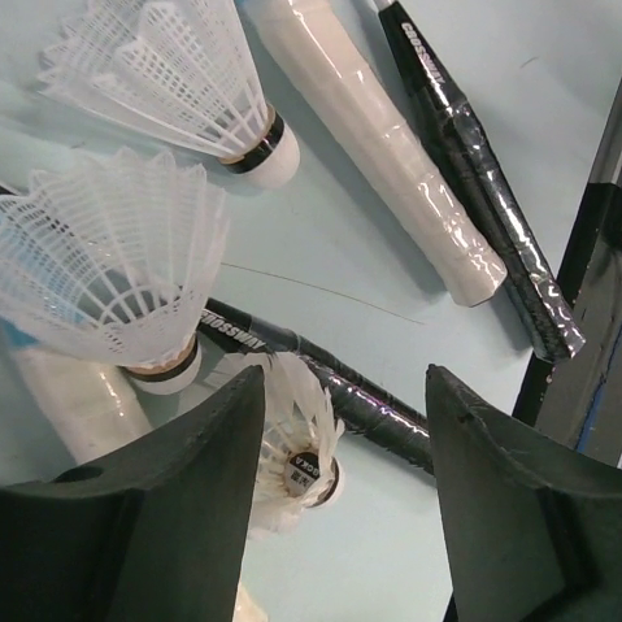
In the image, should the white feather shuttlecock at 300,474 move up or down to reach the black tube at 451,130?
up
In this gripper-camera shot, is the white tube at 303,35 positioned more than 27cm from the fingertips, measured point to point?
no
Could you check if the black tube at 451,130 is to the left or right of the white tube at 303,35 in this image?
right
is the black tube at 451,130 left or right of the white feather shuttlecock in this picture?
right
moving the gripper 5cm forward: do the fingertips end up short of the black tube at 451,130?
yes
